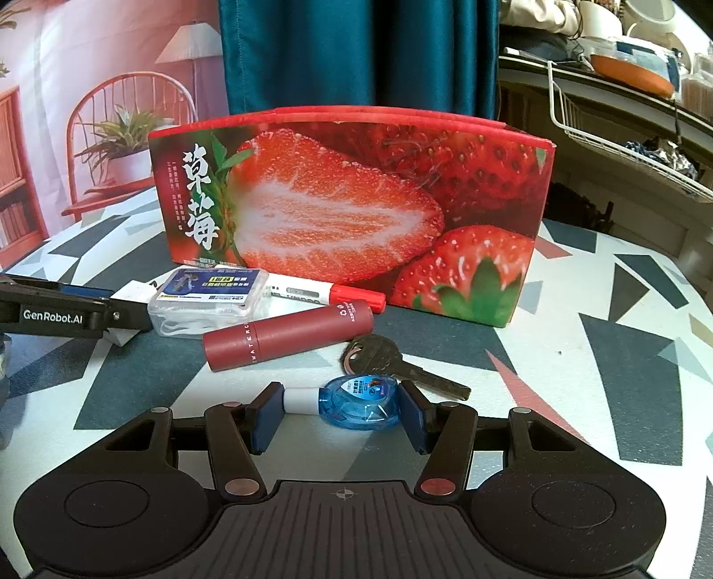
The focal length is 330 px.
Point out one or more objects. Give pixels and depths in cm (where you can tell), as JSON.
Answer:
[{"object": "wire basket", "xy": [621, 152]}, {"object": "blue correction tape", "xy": [352, 401], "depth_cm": 13.7}, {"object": "dark red tube", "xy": [290, 341], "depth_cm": 18.4}, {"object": "key", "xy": [383, 361], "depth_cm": 18.1}]

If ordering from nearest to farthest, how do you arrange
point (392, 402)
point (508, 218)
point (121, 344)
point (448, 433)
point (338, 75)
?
point (448, 433) < point (392, 402) < point (508, 218) < point (121, 344) < point (338, 75)

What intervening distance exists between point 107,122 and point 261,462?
0.997 meters

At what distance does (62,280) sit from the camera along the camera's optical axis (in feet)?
0.908

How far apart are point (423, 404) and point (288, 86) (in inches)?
20.38

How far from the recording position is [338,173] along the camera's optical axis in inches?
7.48

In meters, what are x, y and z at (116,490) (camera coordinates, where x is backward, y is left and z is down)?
(-0.047, 0.044, 0.035)

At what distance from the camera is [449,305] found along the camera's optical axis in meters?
0.217

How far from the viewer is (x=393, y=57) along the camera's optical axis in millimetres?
380

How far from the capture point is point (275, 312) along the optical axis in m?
0.229

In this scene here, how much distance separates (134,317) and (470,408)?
0.192 meters

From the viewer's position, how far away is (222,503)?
5.2cm

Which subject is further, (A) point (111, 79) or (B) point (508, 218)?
(A) point (111, 79)

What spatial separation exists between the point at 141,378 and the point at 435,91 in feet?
1.602

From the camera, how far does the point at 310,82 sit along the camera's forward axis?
415 mm

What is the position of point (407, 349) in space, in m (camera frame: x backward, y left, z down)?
(-0.199, -0.040, 0.024)

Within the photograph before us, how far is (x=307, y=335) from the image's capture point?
0.614 feet

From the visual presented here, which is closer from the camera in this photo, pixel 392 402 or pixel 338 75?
pixel 392 402
